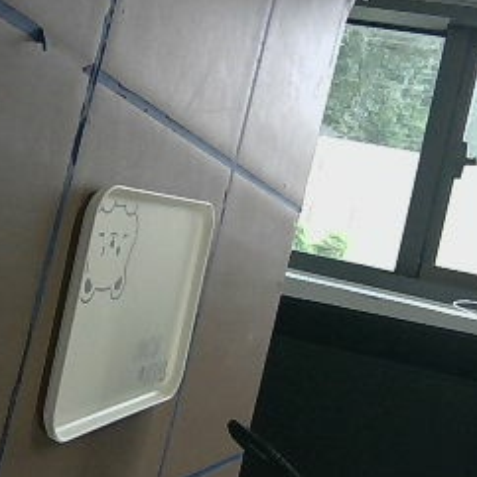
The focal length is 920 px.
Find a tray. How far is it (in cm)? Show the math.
Location: (135, 286)
Opposite edges: (106, 424), (154, 193)
Span in pixels = sqrt((154 - 106)^2 + (424 - 193)^2) = 236 px
True span: about 22.4 cm
Distance = focal length * true span / span in pixels = 920 * 22.4 / 236 = 87.3 cm
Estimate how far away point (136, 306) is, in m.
0.893
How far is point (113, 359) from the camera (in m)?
0.865
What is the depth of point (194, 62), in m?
0.902
